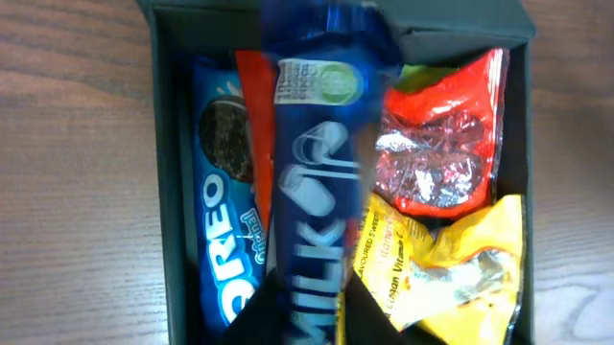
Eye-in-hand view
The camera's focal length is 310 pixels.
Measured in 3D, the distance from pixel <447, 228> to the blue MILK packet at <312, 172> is 16 cm.
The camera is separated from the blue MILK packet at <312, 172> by 7 cm.
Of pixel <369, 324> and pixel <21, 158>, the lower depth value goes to pixel <369, 324>.
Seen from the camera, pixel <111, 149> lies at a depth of 19 cm.
